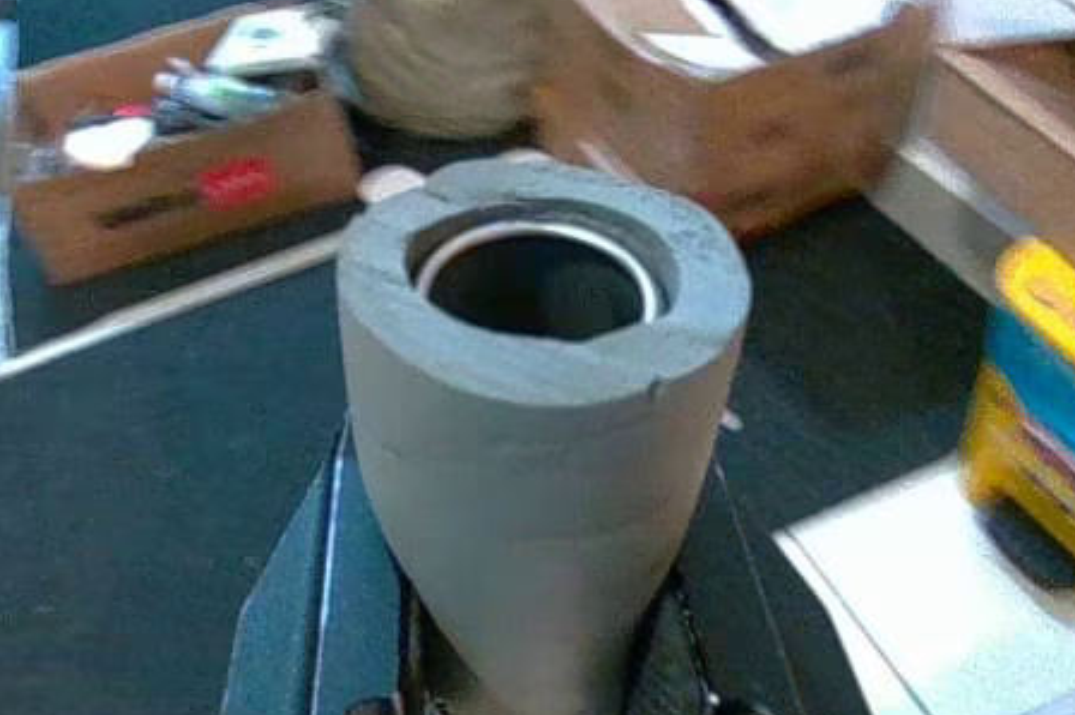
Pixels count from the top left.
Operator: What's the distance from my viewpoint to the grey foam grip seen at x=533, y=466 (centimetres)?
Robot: 6.1 centimetres.
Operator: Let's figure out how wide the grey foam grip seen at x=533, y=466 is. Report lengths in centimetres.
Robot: 2.4 centimetres.
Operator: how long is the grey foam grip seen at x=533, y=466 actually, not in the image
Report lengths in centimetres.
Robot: 4.4 centimetres.
